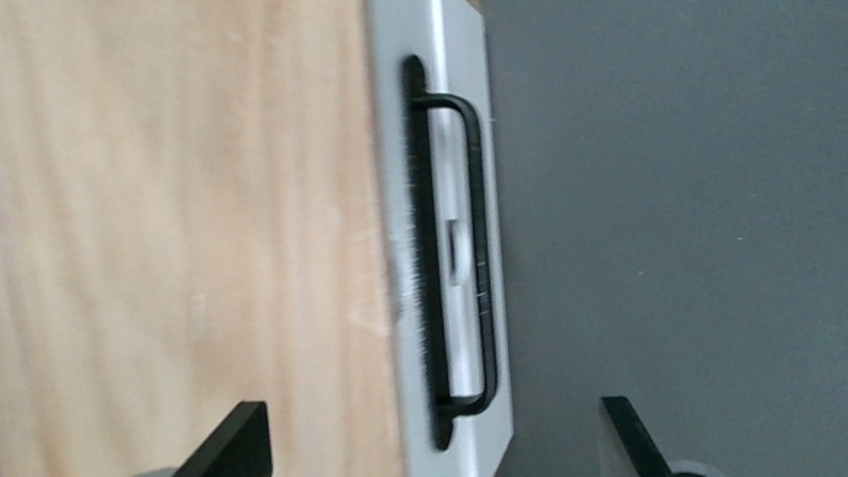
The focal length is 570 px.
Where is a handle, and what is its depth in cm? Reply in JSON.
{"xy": [448, 406], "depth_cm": 30.5}
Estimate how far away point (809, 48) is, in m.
0.373
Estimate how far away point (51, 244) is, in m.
0.299
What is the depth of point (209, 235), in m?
0.268
